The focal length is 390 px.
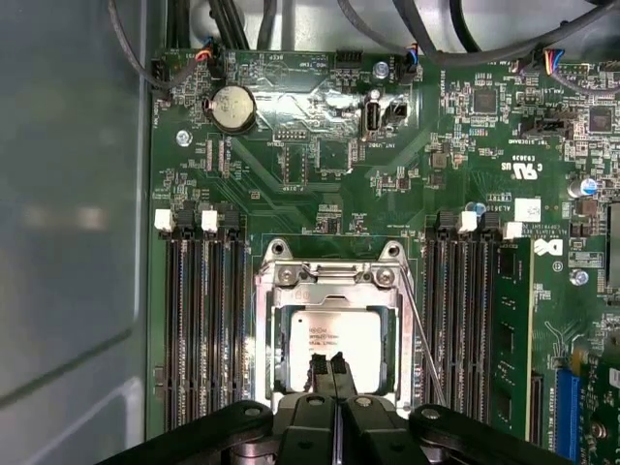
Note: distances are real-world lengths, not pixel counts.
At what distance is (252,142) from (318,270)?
0.069 meters

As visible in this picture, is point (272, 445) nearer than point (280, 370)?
Yes

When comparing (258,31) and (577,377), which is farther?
(258,31)

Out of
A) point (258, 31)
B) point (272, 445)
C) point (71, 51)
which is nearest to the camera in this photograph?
point (272, 445)

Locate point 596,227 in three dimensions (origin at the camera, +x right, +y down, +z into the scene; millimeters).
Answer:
(142, -6, 187)

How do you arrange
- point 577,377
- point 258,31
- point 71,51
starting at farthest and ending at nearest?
point 258,31, point 577,377, point 71,51

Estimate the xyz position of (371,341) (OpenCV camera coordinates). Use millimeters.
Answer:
(29, 47, 178)

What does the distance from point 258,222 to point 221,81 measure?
0.070 m

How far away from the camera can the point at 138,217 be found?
17.8cm

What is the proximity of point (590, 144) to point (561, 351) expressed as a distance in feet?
0.338

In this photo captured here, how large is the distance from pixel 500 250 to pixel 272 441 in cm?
13.4

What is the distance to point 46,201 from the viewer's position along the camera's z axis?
0.376 feet

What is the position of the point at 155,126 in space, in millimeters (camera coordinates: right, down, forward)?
(-74, -55, 184)

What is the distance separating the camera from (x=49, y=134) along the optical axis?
115 millimetres

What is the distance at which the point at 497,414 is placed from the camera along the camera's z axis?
0.176m

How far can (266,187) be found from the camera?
185 millimetres

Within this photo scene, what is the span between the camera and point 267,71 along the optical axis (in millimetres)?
185

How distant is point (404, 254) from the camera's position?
185mm

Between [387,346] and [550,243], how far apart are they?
0.095m

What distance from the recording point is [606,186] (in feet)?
0.615

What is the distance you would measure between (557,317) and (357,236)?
0.107 m

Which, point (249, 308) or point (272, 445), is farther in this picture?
point (249, 308)

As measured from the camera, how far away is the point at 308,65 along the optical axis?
18.5cm
